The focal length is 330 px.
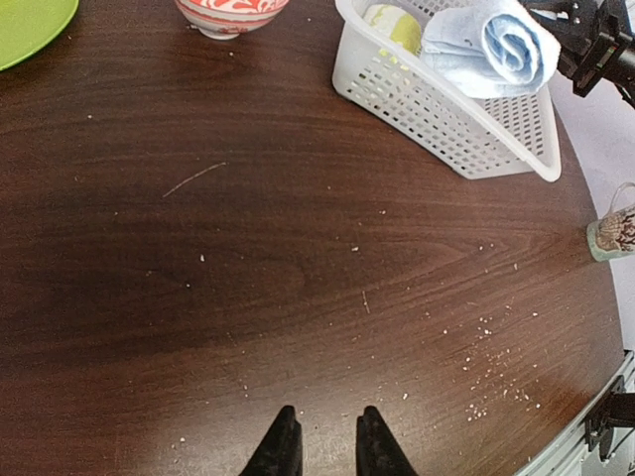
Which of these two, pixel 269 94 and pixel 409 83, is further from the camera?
pixel 269 94

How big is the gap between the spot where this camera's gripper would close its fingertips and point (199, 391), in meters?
0.14

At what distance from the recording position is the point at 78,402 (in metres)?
0.16

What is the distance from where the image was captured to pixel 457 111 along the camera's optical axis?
0.24 metres

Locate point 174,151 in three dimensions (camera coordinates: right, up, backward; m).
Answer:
(-0.117, 0.074, -0.231)

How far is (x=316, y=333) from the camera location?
24.1cm

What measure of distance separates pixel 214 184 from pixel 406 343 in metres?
0.20

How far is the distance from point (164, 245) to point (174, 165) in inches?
2.48

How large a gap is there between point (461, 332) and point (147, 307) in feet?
0.90

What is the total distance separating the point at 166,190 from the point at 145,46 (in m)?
0.16

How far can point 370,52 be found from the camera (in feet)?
0.75

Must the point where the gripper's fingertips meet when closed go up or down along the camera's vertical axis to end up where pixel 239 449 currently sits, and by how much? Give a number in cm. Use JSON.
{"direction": "down", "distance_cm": 8.5}

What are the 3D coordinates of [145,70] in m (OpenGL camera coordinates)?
(-0.159, 0.156, -0.236)

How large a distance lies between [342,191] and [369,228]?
0.04 m

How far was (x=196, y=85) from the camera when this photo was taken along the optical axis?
0.829 ft

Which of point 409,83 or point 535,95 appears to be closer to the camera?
point 409,83

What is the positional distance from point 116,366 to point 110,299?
0.04 meters

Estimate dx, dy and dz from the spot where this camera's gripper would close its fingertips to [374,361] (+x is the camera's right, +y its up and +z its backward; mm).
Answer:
(38, -37, -161)

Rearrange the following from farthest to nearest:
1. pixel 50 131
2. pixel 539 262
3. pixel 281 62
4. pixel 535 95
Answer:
pixel 539 262, pixel 535 95, pixel 281 62, pixel 50 131

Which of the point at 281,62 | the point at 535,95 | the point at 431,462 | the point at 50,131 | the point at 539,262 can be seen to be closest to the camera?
the point at 50,131

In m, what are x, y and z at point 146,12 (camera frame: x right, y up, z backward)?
(-0.185, 0.243, -0.250)

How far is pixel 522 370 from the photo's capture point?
325mm

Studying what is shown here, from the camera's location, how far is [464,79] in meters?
0.25

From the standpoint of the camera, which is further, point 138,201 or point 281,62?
point 281,62

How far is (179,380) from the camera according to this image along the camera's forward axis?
19.3 centimetres

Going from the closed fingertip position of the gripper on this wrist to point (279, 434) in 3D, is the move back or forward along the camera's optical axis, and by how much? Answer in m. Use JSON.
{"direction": "back", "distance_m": 0.019}

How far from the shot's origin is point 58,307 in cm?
17.0
